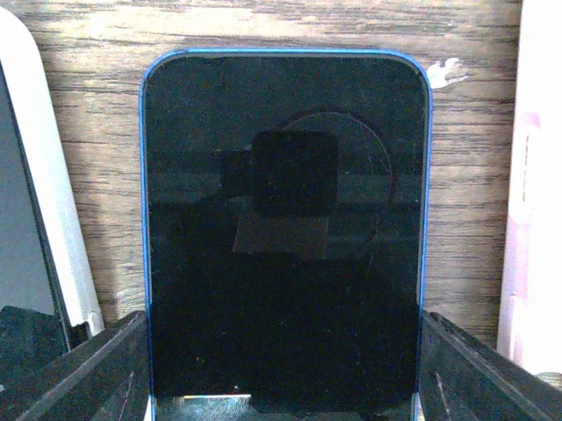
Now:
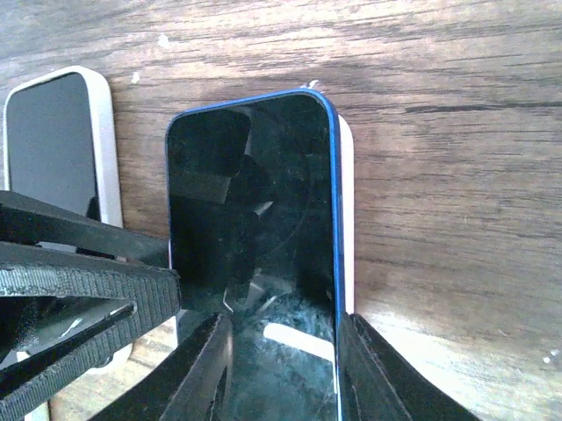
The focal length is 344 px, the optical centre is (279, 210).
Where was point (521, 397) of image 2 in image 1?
out of view
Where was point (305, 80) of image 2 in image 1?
[438, 57]
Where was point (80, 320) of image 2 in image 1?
out of view
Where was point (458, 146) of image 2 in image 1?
out of view
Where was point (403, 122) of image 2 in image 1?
out of view
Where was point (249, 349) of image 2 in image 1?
out of view
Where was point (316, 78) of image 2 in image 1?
[455, 55]
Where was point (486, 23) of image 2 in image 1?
out of view
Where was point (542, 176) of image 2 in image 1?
out of view
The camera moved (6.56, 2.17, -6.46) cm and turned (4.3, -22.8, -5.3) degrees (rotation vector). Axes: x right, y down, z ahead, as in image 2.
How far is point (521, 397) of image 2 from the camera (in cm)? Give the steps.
Match in image 1: out of view, so can't triangulate
Estimated depth: about 10.6 cm
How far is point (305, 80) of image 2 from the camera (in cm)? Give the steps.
Match in image 1: (438, 57)
Lens distortion: small
Without the rotation = (438, 57) rotated by (-4.3, 22.8, 5.3) degrees = (664, 68)
Disparity in x = 664 - 305 = 359 px
Pixels from centre = 664 - 279 = 385 px
Depth = (focal length * move right - pixels from centre * move ahead) / disparity = (344 * 6.56 - 385 * (-6.46)) / 359 = (2256.64 - (-2487.1)) / 359 = 4743.74 / 359 = 13.2 cm
